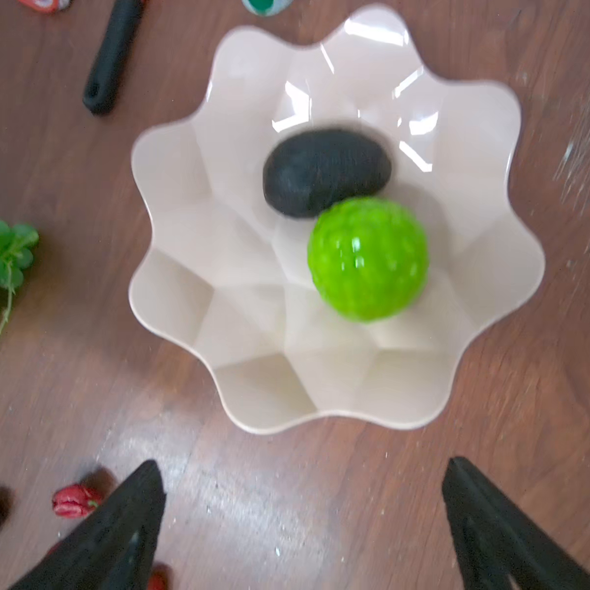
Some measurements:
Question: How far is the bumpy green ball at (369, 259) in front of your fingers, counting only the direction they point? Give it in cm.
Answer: About 10.9 cm.

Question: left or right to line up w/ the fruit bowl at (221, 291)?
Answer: Left.

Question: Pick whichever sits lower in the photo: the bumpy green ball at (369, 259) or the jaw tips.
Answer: The jaw tips.

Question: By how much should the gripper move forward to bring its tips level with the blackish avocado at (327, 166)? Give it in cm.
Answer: About 16.1 cm.

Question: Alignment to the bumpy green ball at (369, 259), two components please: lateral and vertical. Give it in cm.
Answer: 3.9 cm to the right, 1.8 cm up.

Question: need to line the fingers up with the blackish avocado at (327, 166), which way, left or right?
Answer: Right.

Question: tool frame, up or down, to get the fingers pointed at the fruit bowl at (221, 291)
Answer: Down.

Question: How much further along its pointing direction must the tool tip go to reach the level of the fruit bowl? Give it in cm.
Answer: About 14.9 cm.

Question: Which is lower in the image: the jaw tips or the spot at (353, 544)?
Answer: The spot at (353, 544).

